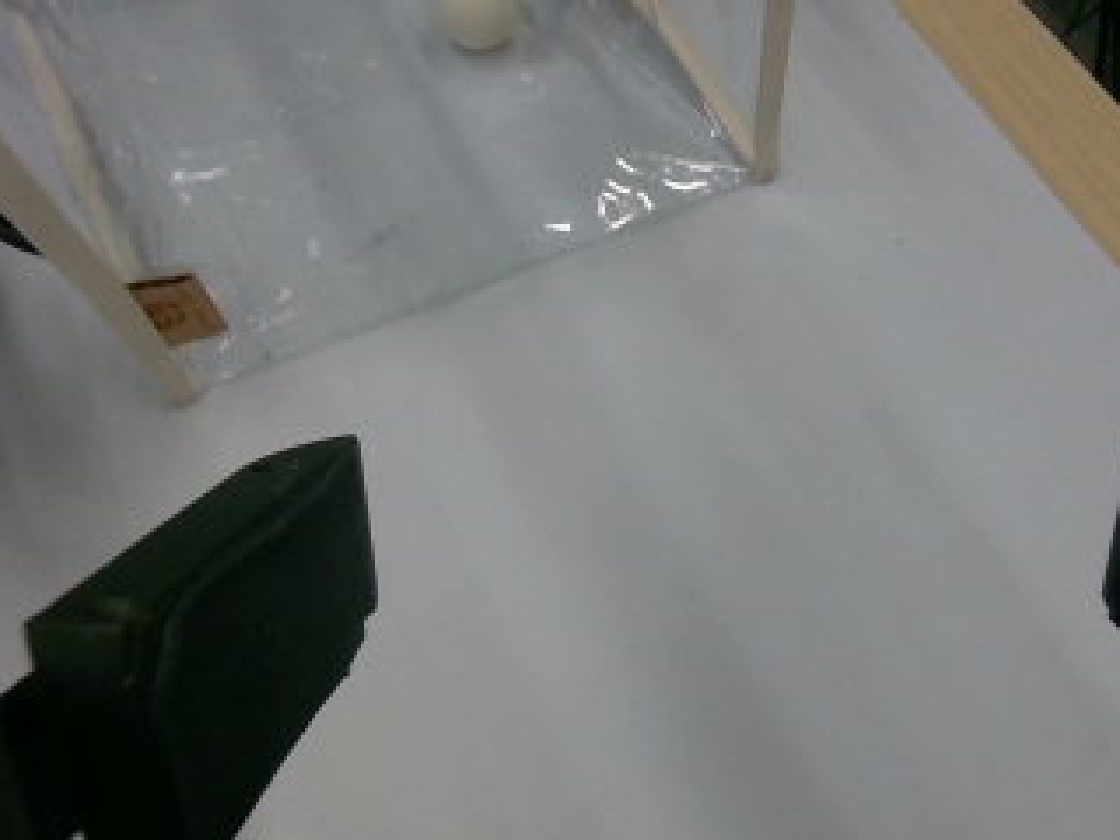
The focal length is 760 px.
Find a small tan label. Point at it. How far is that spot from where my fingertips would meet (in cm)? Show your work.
Where the fingertips would meet: at (734, 463), depth ≈ 11.2 cm
Small tan label: at (176, 313), depth ≈ 23.0 cm
Forward = object depth - fingertip depth = 23.0 - 11.2 = 11.8 cm
Right of the fingertips ≈ -16.0 cm
Down from the fingertips ≈ -3.9 cm
Total distance = √(forward² + right² + down²) = √(11.8² + (-16.0)² + (-3.9)²) = 20.3 cm
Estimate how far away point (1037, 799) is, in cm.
24.0
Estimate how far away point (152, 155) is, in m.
0.304
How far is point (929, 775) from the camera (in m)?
0.240
